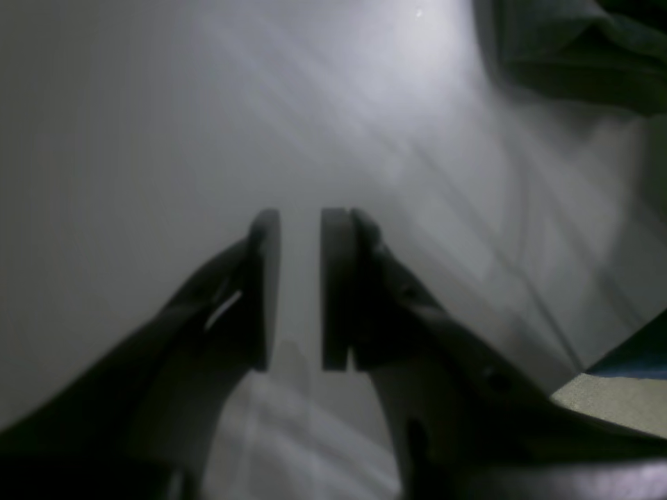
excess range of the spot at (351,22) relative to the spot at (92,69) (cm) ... 3.5
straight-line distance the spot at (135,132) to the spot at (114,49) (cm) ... 3.4
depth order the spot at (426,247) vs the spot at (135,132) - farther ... spot at (426,247)
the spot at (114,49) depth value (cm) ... 14.1
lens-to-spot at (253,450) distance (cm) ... 14.2
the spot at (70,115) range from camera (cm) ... 13.4
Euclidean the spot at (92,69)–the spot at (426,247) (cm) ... 15.3
